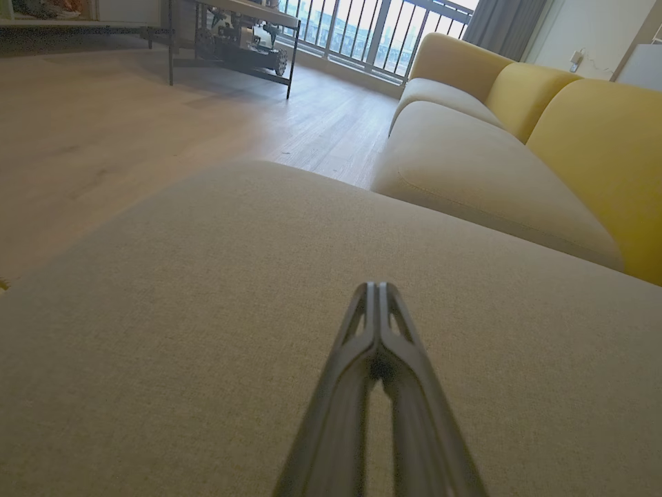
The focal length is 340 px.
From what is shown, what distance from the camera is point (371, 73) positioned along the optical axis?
3.69 m

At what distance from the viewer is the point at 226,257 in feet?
0.97

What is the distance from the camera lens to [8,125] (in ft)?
3.87

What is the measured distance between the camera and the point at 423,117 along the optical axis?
1186mm

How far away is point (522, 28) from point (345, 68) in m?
1.77

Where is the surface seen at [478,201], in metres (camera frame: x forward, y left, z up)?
(0.659, -0.301, 0.096)

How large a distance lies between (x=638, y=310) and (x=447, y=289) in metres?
0.27

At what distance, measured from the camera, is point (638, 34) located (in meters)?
1.39

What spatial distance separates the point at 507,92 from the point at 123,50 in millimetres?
2433

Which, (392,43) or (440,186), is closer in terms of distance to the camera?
(440,186)

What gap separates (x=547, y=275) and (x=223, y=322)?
1.200 feet

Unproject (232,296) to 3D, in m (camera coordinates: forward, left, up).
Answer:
(0.258, 0.071, -0.036)

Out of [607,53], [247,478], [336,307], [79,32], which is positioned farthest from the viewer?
[79,32]

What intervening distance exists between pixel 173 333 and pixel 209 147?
131.3 cm

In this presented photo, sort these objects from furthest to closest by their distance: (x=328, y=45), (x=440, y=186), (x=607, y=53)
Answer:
1. (x=328, y=45)
2. (x=607, y=53)
3. (x=440, y=186)

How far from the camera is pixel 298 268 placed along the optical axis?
0.971 ft

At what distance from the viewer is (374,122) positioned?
2438mm

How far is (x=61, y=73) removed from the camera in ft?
5.50

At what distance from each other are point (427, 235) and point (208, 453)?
1.019ft

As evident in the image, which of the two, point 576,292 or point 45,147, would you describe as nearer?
point 576,292

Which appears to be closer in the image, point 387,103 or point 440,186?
point 440,186

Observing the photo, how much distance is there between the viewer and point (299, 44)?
372.2 centimetres

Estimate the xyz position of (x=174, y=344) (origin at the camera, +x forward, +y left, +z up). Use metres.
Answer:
(0.219, 0.096, -0.060)
